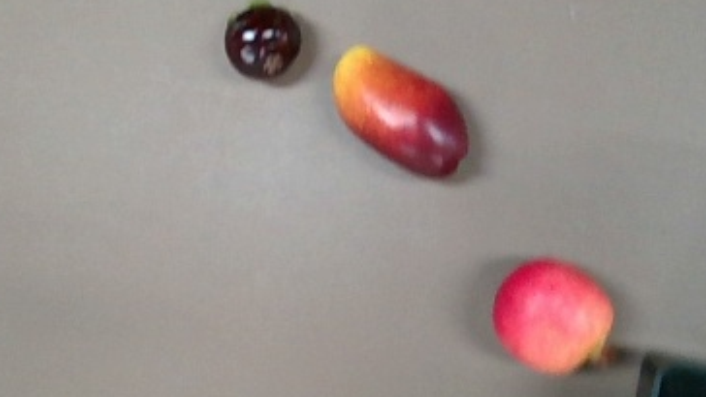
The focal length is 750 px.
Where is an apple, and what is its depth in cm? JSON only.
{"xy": [549, 310], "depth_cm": 49.1}
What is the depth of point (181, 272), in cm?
64.9
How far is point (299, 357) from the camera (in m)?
0.615
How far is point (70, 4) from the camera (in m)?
0.686
